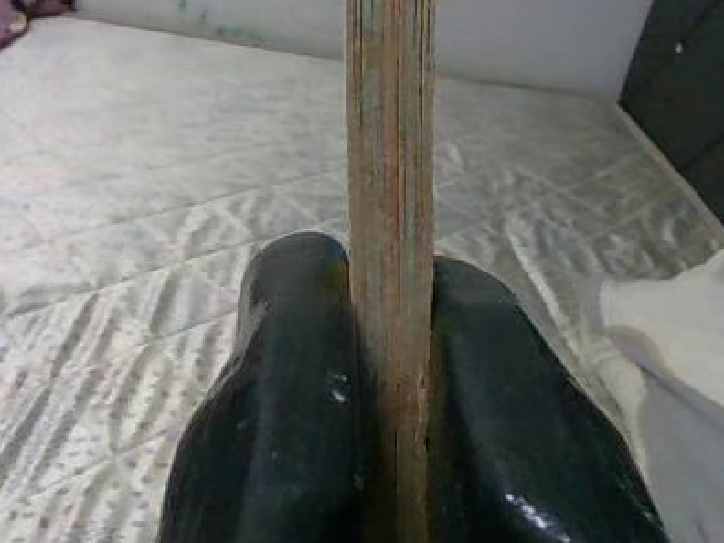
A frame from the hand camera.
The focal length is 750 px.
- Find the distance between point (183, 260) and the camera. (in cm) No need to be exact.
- 78 cm, roughly.
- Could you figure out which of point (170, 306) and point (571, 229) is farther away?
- Probably point (571, 229).
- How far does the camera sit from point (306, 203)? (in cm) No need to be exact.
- Depth: 92 cm.
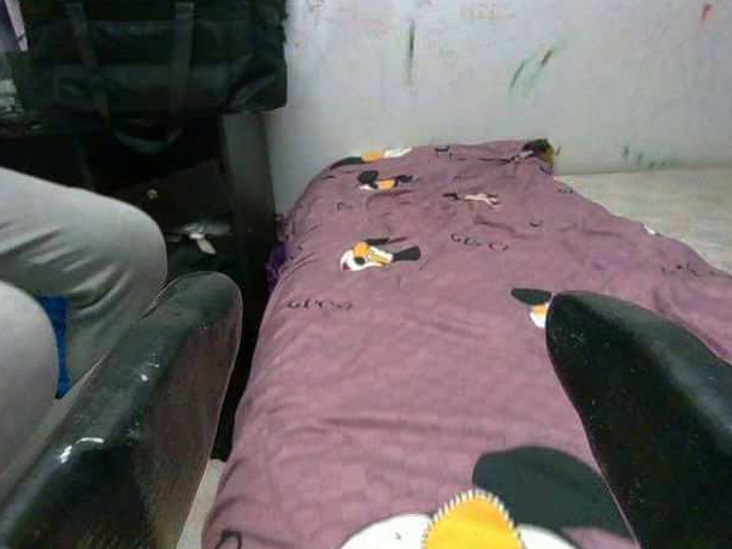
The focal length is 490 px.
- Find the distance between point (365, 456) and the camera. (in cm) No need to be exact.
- 41 cm, roughly.
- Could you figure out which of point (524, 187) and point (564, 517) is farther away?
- Probably point (524, 187).
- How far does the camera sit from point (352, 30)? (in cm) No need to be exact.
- Depth: 123 cm.
